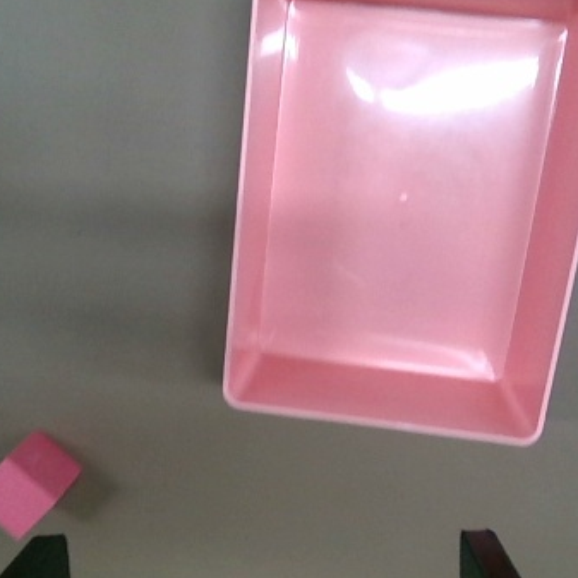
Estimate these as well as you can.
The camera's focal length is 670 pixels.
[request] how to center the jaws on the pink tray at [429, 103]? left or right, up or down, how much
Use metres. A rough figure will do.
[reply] 0.11 m right and 0.17 m up
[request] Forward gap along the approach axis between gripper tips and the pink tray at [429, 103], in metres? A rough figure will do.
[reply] 0.39 m
